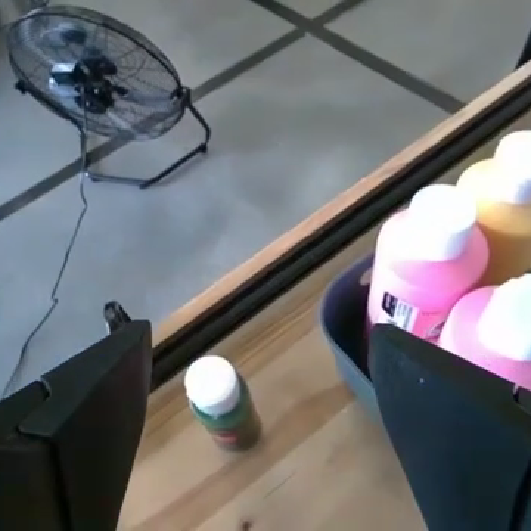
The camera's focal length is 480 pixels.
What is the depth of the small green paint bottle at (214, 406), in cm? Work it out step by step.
Real size ≈ 3.3 cm
Edge pixels: (194, 414), (250, 393)
Size in the image = √((250 - 194)² + (414 - 393)²) = 60 px
Distance = focal length · real size / size in the image = 480 · 3.3 / 60 = 26.4 cm
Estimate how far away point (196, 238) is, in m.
1.535
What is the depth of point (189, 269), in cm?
147.6
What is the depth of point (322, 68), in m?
1.883
